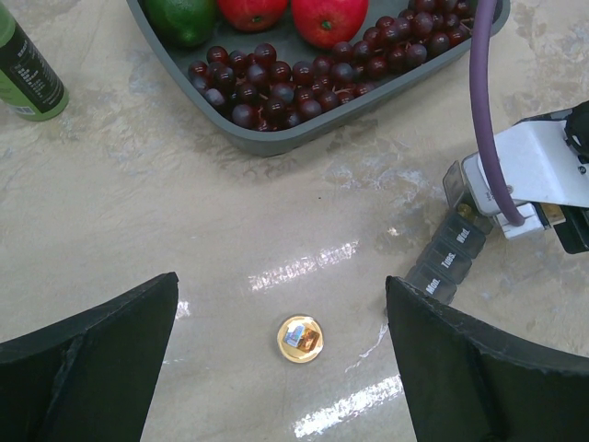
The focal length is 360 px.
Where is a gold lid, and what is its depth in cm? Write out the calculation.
Position in the image: (299, 333)
Edge pixels: (300, 316), (300, 362)
Span in the image = 362 - 316 = 46 px
Physical span ~ 3.6 cm
Distance from the camera = focal length * physical span / span in the image = 360 * 3.6 / 46 = 28.2 cm
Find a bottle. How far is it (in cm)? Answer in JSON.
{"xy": [31, 89], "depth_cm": 29.8}
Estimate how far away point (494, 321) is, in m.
0.325
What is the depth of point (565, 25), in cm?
45.6
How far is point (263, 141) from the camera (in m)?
0.283
